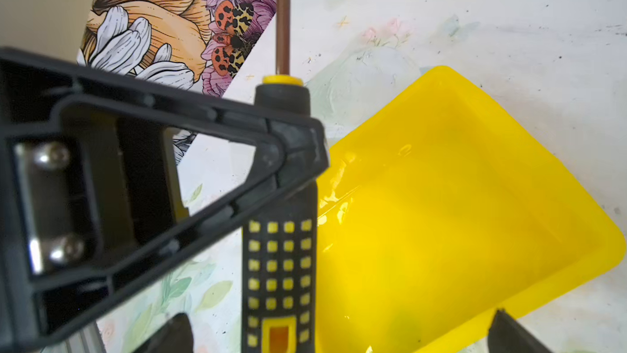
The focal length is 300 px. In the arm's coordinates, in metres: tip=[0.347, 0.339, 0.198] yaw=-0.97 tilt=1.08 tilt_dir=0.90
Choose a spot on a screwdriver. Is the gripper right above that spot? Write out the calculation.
Screwdriver: pixel (278, 283)
Spot straight below the gripper: (445, 335)
Gap right in the picture ≈ -0.011 m
Gap up in the picture ≈ 0.009 m
Picture right, in the arm's axes = (cos(yaw), sin(yaw)) = (cos(-0.97), sin(-0.97)) = (0.565, -0.825)
Picture up, in the arm's axes = (-sin(yaw), cos(yaw)) = (0.825, 0.565)
Move = gap right × picture right + gap up × picture up = -0.011 × (0.565, -0.825) + 0.009 × (0.825, 0.565) = (0.001, 0.014) m
Target = tip + move = (0.347, 0.339) + (0.001, 0.014) = (0.348, 0.353) m
Length of the move = √(0.001² + 0.014²) = 0.014 m
Lined up (within 0.02 m)? 0.014 < 0.02, so yes
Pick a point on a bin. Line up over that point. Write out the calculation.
Bin: pixel (452, 222)
Spot straight below the gripper: (445, 335)
Gap right in the picture ≈ 0.009 m
Gap up in the picture ≈ 0.084 m
Picture right, in the arm's axes = (cos(yaw), sin(yaw)) = (cos(-0.97), sin(-0.97)) = (0.565, -0.825)
Picture up, in the arm's axes = (-sin(yaw), cos(yaw)) = (0.825, 0.565)
Move = gap right × picture right + gap up × picture up = 0.009 × (0.565, -0.825) + 0.084 × (0.825, 0.565) = (0.074, 0.040) m
Target = tip + move = (0.347, 0.339) + (0.074, 0.040) = (0.421, 0.379) m
Length of the move = √(0.074² + 0.040²) = 0.084 m
Lined up to begin with (within 0.02 m)? 0.084 ≥ 0.02, so no
